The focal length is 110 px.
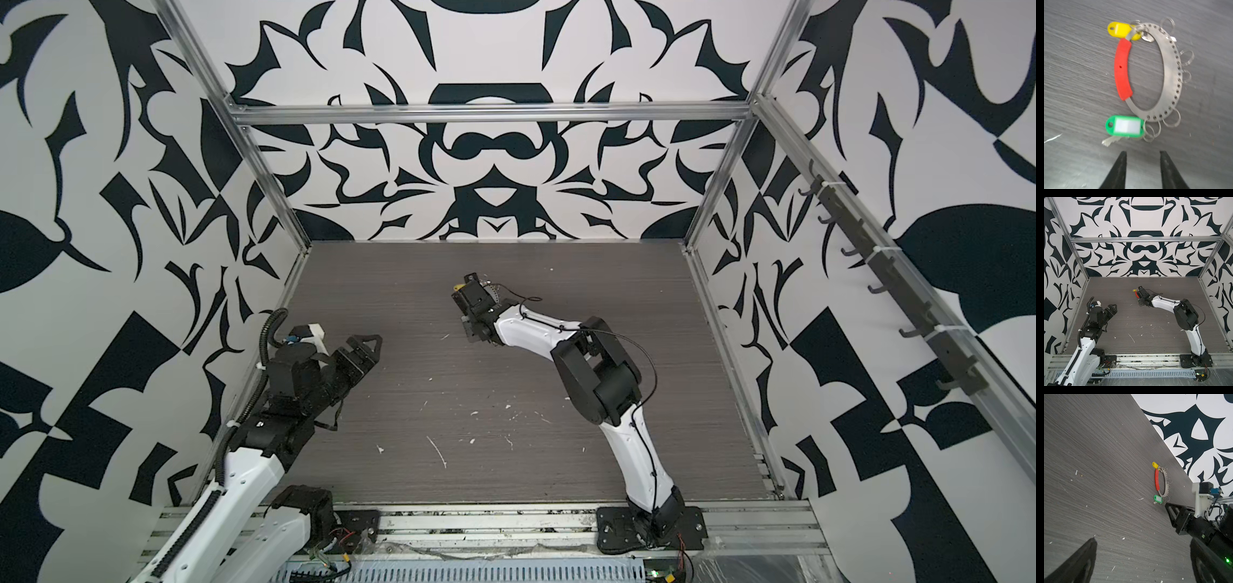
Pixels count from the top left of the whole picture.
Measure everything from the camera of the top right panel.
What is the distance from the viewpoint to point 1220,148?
0.136m

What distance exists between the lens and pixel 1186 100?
0.146 m

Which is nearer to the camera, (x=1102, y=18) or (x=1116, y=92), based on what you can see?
(x=1116, y=92)

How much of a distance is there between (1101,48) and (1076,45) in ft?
0.109

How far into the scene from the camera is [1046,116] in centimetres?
13.1

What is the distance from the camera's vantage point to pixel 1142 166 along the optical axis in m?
0.126

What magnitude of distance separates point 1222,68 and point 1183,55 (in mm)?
66

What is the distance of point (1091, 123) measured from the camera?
5.20 inches

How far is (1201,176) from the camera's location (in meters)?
0.127

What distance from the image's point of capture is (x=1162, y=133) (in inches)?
5.31

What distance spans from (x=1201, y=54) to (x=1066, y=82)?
0.199 metres

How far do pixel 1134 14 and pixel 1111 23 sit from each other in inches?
1.58

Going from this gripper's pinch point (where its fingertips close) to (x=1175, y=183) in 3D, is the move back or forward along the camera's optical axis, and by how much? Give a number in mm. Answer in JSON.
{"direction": "back", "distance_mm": 35}

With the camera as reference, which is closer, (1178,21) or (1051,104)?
(1051,104)

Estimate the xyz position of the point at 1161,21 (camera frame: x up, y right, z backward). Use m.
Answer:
(0.110, 0.037, -0.170)

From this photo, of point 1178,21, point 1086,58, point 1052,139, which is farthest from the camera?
point 1178,21

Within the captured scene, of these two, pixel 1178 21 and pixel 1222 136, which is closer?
pixel 1222 136

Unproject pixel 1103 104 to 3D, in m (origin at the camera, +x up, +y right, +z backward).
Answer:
(-0.012, -0.045, -0.137)

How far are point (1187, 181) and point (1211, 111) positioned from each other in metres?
0.091

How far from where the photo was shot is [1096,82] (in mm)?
142

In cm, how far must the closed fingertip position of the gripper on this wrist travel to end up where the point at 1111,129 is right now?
5.2

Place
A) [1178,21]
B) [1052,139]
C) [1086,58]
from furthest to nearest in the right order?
[1178,21]
[1086,58]
[1052,139]

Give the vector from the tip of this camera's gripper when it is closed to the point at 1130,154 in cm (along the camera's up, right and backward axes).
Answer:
(-1.6, -1.4, -3.4)

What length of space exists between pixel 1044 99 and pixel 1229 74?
26.0 centimetres

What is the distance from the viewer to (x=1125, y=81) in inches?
5.52

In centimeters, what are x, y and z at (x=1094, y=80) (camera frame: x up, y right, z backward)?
(1.8, -5.8, -14.3)

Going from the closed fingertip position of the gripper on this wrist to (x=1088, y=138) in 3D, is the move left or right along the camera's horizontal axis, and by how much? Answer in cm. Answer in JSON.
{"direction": "left", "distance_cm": 6.4}
